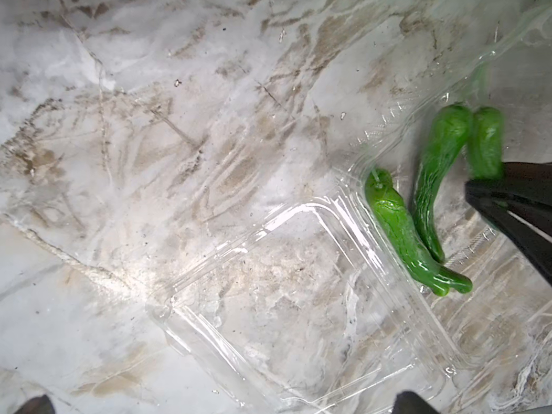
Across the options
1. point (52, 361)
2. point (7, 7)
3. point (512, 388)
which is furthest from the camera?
point (512, 388)

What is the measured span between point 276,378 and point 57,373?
154 mm

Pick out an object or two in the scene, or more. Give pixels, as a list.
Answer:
- clear clamshell container [299, 309]

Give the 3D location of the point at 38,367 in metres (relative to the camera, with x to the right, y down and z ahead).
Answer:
(-0.151, 0.095, 0.202)

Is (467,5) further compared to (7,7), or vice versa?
(467,5)

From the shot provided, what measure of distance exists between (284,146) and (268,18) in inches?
2.66

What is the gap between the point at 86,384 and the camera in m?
0.217

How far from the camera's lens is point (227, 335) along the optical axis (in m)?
0.244

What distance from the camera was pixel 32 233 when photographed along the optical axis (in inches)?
7.15

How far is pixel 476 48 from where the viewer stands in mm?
249

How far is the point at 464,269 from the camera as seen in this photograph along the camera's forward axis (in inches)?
11.89

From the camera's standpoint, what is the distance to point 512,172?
225 millimetres

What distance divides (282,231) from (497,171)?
13.1 cm

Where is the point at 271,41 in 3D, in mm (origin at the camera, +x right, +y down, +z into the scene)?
(-4, -87, 202)

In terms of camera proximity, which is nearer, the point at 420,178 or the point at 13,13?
the point at 13,13

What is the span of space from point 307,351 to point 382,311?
0.213 ft

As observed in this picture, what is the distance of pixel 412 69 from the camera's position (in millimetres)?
237

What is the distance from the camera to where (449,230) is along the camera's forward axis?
285 millimetres
